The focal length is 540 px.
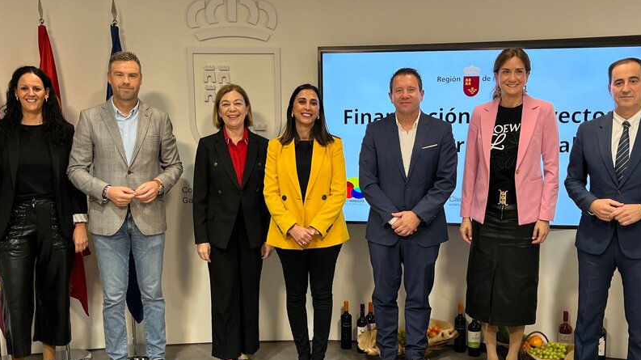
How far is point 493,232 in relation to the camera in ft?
9.59

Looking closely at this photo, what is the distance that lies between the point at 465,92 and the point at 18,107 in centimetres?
265

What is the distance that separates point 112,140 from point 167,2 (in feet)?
3.87

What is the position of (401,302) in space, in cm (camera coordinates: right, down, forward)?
(58, 89, 388)

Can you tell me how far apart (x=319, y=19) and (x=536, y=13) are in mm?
1427

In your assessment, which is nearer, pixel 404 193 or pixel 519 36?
pixel 404 193

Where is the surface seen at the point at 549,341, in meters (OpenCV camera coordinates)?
(1.54, 1.08, 3.58)

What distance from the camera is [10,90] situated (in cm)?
307

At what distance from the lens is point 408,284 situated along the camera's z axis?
3072mm

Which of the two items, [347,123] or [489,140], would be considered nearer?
[489,140]

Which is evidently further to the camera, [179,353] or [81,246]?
[179,353]

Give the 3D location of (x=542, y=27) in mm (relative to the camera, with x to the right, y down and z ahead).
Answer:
(1448, -994, 3532)

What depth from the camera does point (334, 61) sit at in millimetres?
3551

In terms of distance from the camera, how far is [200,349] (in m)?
3.79

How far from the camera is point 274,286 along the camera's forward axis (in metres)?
3.92

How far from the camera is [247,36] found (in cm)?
375

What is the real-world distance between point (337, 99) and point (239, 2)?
0.96 m

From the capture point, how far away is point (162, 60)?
3.75 metres

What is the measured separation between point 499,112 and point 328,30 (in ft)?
4.56

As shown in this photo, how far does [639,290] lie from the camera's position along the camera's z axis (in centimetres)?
263

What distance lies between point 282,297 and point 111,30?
214 centimetres
